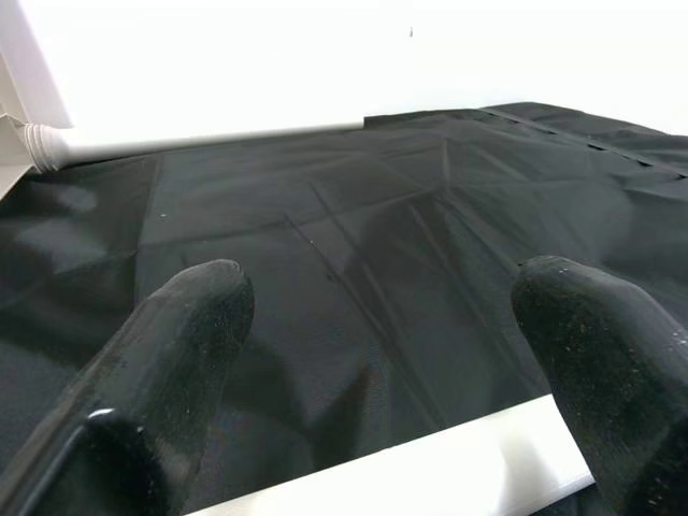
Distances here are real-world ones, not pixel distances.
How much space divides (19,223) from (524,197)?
406mm

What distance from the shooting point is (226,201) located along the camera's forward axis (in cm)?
35.9

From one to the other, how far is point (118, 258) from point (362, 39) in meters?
0.440

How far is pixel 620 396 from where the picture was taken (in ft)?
0.214

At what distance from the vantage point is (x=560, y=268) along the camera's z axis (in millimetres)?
87

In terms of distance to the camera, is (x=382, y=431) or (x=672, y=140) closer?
(x=382, y=431)

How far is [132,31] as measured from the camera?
0.492 metres

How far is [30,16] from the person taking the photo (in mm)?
458

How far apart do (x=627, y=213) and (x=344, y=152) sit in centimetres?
27.2

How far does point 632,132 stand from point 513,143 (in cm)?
17.6

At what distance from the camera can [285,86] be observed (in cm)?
56.7

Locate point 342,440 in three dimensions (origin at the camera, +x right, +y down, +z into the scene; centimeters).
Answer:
(-0.2, 6.8, 15.9)

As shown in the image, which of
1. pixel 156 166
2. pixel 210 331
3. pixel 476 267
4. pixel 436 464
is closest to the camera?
pixel 210 331

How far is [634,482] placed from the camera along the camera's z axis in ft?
0.209

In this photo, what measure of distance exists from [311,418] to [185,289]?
107 millimetres

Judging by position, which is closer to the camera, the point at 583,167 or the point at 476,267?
the point at 476,267

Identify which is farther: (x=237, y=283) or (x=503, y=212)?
(x=503, y=212)

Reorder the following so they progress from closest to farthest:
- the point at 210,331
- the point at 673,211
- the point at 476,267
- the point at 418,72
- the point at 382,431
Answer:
the point at 210,331 < the point at 382,431 < the point at 476,267 < the point at 673,211 < the point at 418,72

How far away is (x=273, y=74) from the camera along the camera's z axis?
1.823 feet

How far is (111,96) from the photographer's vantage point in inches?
20.19

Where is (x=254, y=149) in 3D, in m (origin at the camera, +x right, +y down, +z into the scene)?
(-0.107, -0.121, 0.491)

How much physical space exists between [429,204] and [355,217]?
0.062m

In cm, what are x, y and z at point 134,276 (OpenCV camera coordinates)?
(-13.1, 1.2, 26.3)
